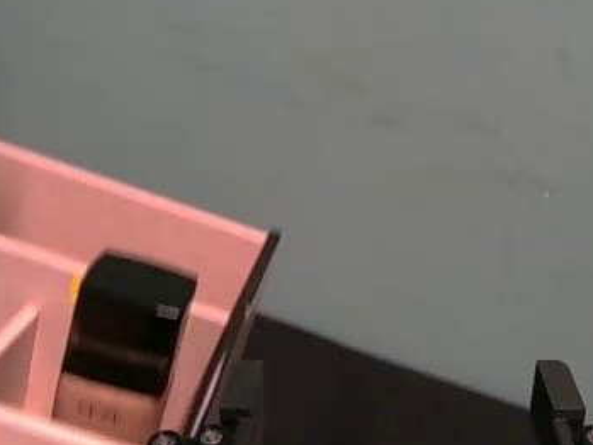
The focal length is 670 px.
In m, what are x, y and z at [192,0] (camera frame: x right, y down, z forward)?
(-0.065, -0.141, 0.424)

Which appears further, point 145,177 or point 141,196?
point 145,177

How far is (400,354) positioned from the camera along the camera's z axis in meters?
0.509

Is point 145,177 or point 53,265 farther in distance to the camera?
point 145,177

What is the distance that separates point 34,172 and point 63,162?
175 mm

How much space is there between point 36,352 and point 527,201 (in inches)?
12.07

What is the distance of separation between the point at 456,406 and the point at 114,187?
275 millimetres

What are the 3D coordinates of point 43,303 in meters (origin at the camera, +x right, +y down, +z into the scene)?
(-0.102, 0.032, 0.287)

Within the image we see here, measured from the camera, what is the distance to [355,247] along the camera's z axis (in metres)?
0.477

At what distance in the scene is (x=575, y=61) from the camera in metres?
0.392

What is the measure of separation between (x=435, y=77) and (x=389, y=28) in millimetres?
43

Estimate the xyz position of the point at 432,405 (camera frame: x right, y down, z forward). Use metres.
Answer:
(0.092, 0.123, 0.453)

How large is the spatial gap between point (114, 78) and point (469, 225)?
0.260 meters

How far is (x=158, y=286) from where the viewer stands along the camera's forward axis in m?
0.247

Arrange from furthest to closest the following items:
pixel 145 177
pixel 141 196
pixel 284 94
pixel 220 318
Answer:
pixel 145 177, pixel 284 94, pixel 141 196, pixel 220 318

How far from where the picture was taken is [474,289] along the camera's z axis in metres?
0.475

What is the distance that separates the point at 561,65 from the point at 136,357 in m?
0.302

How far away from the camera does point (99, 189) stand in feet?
1.051

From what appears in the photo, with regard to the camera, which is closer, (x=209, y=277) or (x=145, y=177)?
(x=209, y=277)

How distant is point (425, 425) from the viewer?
434mm

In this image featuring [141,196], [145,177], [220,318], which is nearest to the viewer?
[220,318]

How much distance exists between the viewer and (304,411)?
0.418 metres

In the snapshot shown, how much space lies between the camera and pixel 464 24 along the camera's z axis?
15.60 inches
